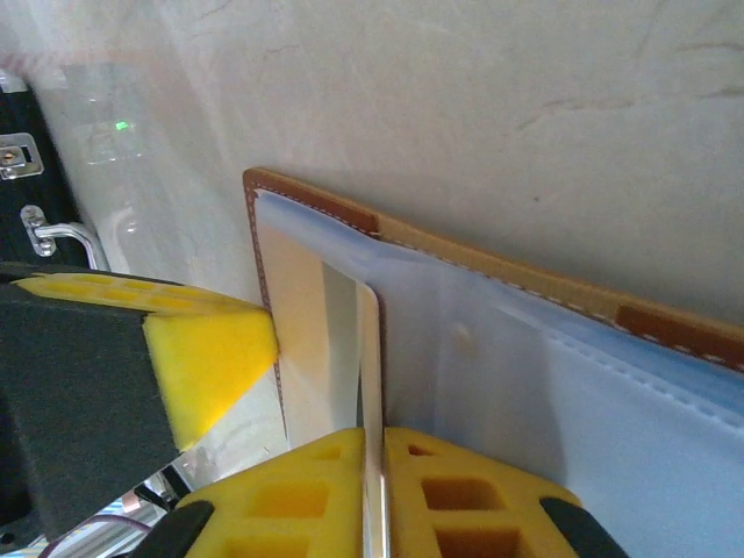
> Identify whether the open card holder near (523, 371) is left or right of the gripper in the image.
right
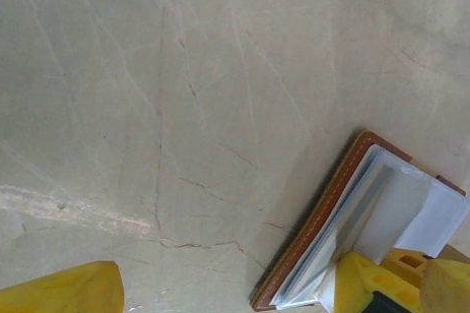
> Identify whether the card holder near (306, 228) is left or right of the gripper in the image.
right
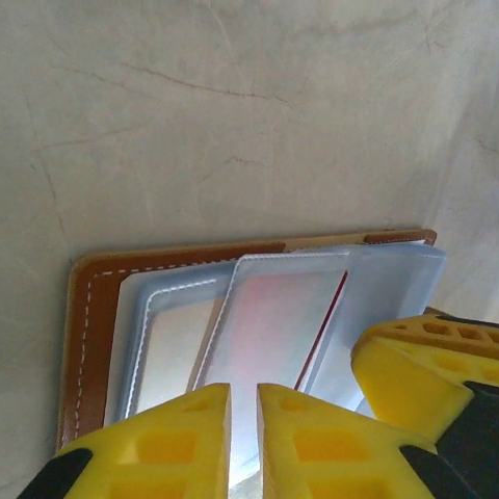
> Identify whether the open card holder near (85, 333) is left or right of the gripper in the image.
left
